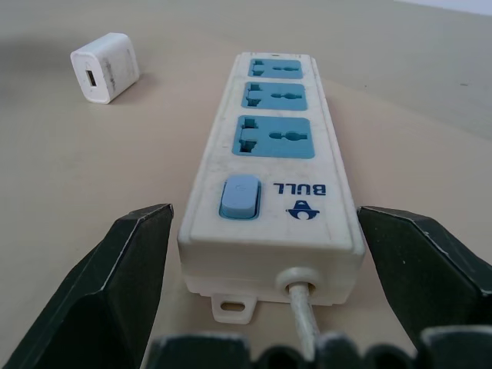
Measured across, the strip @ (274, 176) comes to 56 millimetres.
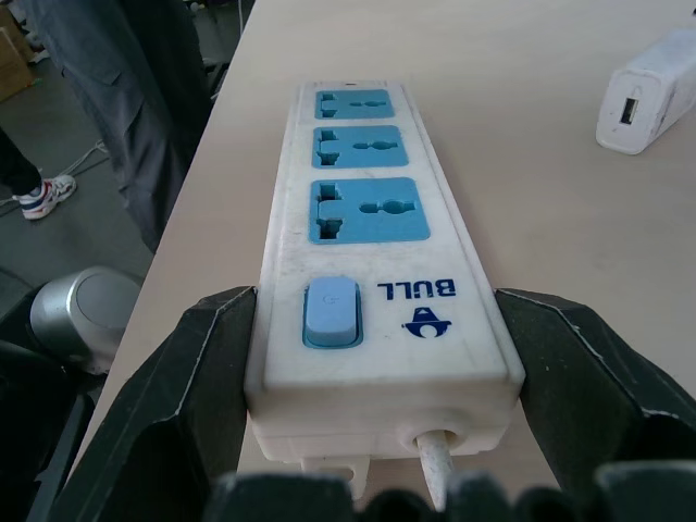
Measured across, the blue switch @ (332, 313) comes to 12 millimetres.
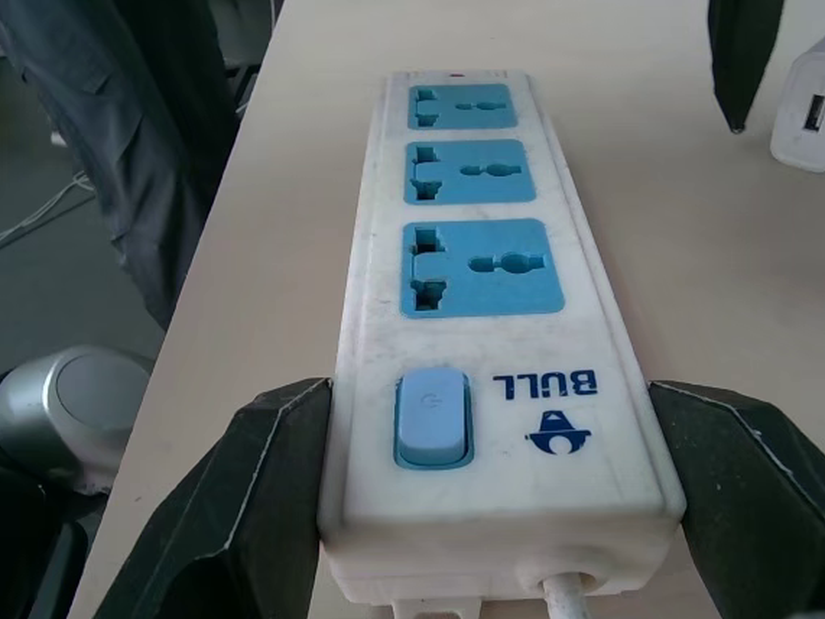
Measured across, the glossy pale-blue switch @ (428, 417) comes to 12 millimetres.
